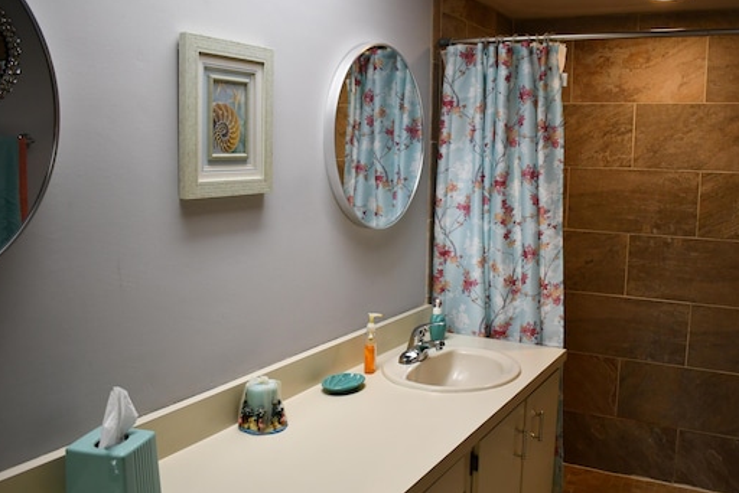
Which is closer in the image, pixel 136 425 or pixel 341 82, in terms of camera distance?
pixel 136 425

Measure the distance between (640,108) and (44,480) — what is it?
285 cm

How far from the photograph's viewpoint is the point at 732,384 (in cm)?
341

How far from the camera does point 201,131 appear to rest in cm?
185

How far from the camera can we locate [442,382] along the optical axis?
2.71 m

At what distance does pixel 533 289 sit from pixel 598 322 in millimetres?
931

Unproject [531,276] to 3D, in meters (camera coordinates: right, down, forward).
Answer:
(0.59, 0.11, 2.84)

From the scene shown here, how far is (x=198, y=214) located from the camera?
189cm

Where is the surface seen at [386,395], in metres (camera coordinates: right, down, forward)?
(0.05, 0.43, 2.28)

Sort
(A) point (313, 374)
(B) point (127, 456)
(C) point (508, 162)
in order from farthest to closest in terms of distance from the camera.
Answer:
(C) point (508, 162)
(A) point (313, 374)
(B) point (127, 456)

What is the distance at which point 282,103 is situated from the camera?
2.14 meters

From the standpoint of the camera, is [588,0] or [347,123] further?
[588,0]

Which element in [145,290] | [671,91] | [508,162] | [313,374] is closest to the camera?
[145,290]

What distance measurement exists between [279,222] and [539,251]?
1.09 m

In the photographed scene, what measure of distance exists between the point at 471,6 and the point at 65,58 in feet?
6.69

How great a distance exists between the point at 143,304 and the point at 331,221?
78 cm

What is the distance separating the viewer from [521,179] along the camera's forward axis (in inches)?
111

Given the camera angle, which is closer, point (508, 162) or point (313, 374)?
point (313, 374)

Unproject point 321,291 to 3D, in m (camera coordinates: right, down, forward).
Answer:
(-0.14, 0.14, 2.38)

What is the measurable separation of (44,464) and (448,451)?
885 millimetres

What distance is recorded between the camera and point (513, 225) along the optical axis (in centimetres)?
286

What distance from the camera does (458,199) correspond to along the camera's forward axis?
2918mm

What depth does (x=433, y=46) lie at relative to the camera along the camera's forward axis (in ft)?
9.60
